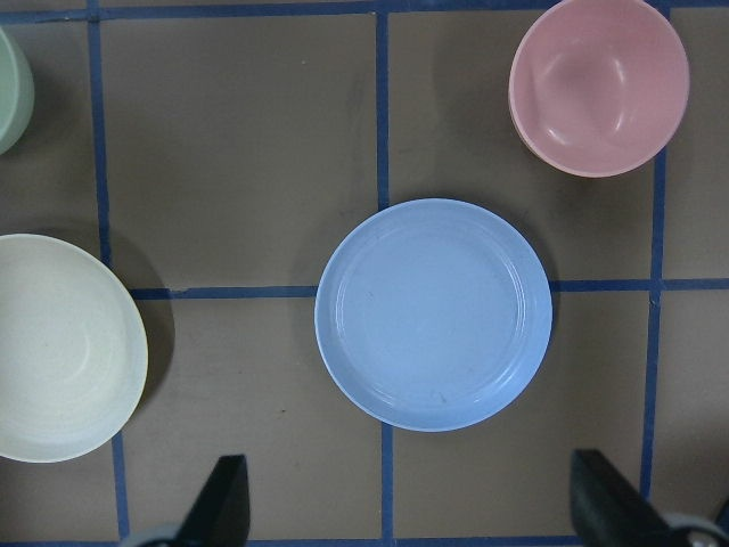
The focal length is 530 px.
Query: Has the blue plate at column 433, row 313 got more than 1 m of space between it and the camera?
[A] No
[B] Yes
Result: [A]
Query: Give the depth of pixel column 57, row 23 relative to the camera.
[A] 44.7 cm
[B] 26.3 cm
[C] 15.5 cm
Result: [A]
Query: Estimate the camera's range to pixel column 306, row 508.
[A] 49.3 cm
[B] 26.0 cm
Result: [A]
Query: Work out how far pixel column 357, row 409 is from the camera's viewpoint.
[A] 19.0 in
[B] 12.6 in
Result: [A]
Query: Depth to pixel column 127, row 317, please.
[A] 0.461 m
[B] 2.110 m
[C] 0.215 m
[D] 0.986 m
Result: [A]
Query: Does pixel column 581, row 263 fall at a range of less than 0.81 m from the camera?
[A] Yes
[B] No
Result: [A]
